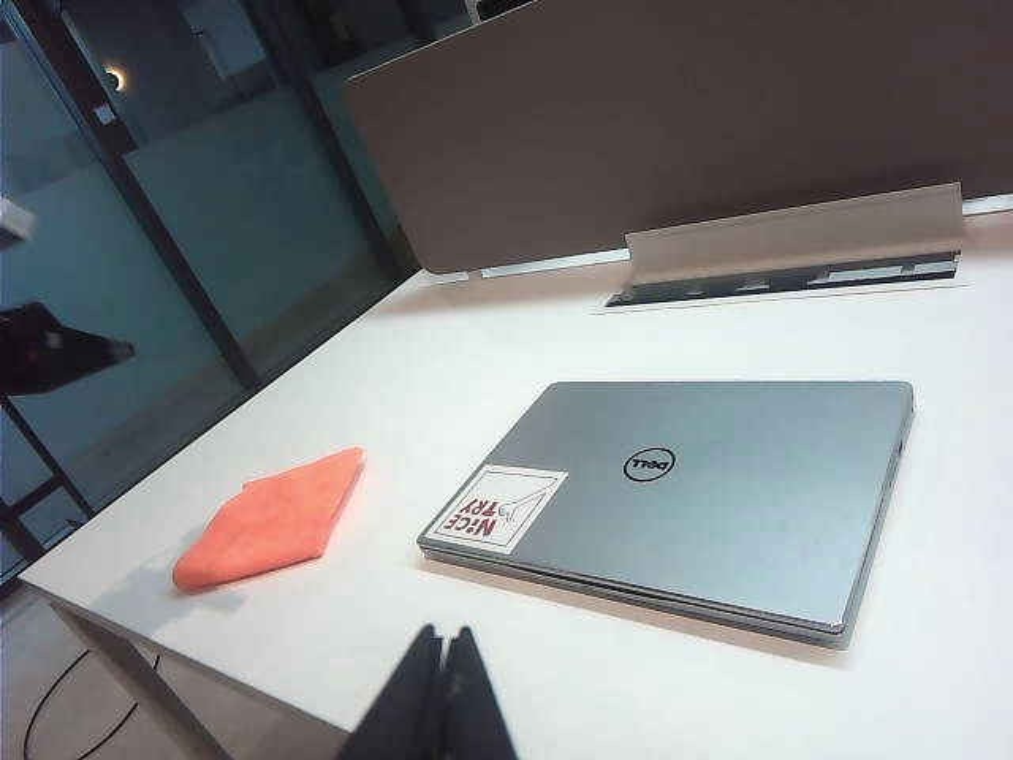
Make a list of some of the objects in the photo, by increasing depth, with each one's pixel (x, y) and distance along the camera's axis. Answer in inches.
- silver Dell laptop: [760, 505]; 18.5 in
- orange cloth: [288, 516]; 27.6 in
- dark desk divider panel: [542, 129]; 36.8 in

